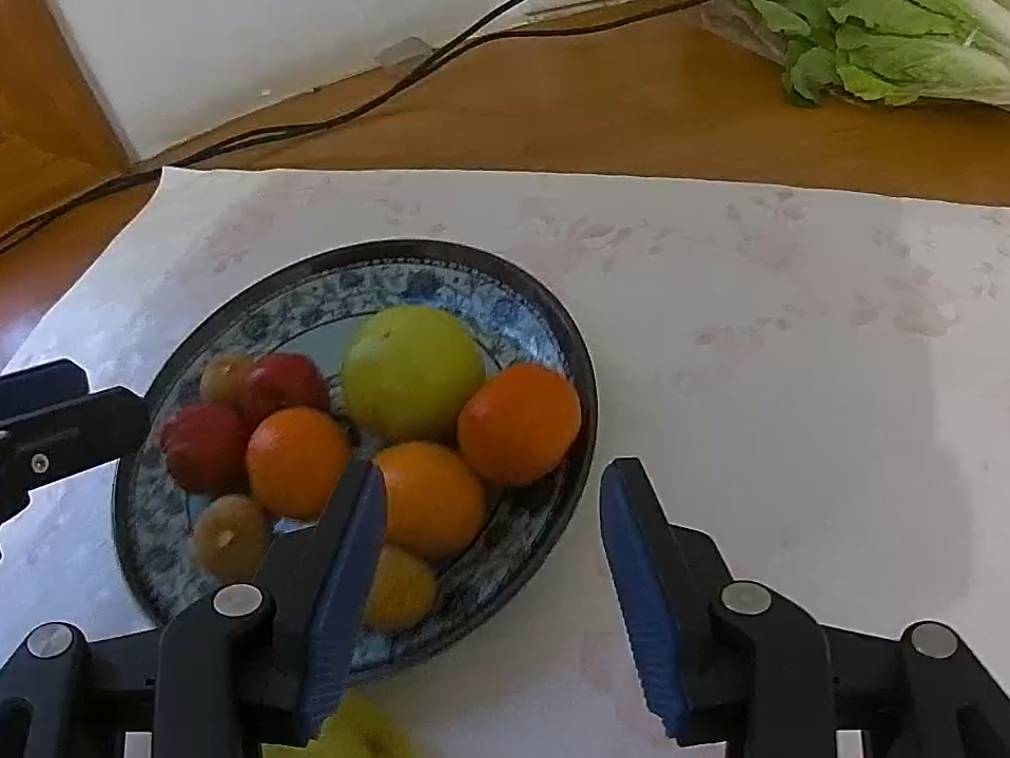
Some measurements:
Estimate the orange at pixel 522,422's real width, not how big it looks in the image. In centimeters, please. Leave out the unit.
3.5
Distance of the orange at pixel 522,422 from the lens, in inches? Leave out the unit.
6.7
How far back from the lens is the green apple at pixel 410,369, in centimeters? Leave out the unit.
18.5
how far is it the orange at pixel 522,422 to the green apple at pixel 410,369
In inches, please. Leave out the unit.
1.4
